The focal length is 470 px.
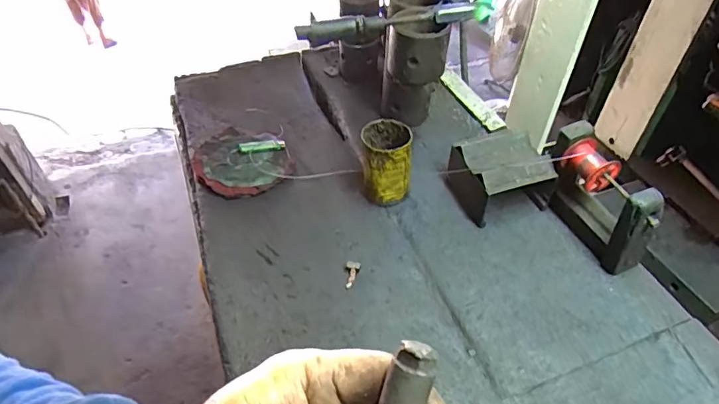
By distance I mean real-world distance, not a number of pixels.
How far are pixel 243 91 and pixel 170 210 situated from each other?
1.07 m

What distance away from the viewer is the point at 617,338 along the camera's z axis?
0.60 m

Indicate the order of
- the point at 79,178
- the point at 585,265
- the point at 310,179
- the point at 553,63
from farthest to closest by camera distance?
the point at 79,178
the point at 553,63
the point at 310,179
the point at 585,265

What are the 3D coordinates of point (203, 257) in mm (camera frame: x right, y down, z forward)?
(-235, 84, 716)

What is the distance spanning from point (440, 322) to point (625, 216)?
26.5 cm

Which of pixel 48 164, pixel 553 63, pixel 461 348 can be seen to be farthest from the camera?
pixel 48 164

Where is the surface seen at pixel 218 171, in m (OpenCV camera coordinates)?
(-0.235, -0.050, 0.793)

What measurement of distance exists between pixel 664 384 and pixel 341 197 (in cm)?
49.3

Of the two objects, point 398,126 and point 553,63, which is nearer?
point 398,126

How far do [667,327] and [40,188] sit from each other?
6.962 feet

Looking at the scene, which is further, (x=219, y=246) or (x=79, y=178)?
(x=79, y=178)

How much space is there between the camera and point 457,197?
0.77 m

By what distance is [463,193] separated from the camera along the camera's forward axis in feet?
2.46

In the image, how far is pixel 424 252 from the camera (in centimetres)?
70.3

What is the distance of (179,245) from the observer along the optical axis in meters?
1.79

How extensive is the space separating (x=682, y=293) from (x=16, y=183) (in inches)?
75.53

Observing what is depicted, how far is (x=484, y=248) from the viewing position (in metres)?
0.70

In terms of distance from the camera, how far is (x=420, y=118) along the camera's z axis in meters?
0.90

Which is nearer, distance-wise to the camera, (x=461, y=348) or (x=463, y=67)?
(x=461, y=348)

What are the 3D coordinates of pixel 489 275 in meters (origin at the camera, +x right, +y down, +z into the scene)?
(0.182, 0.103, 0.665)

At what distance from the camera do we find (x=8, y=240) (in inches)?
68.12

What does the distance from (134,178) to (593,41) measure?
2.03 m

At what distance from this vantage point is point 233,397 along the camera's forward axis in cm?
19.5
